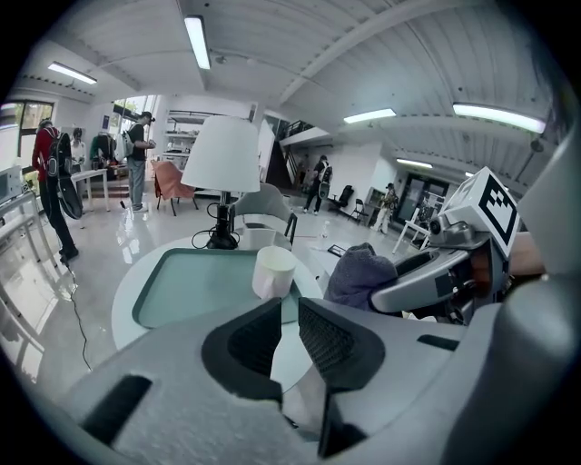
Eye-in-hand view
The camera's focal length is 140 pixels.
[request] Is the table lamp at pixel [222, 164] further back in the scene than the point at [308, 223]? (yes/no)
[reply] no
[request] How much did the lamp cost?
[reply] I can't tell the lamp's price from a photo.
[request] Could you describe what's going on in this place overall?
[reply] This is a bright, open indoor space with a shiny floor, a white ceiling and long ceiling lights, seen through a wide-angle lens. A round white table in front holds a lamp, a greenish tray and a white cup, with gripper jaws in the foreground. Several people are standing farther back among chairs, tables and shelves.
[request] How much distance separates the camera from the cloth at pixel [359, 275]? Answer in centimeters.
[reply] 11.3 centimetres
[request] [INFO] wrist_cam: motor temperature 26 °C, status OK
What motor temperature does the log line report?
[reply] 26 °C
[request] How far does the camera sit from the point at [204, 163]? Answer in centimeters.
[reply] 24.4 centimetres
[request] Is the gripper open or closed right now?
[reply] It's partly open.
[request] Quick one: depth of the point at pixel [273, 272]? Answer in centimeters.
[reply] 23.4 centimetres
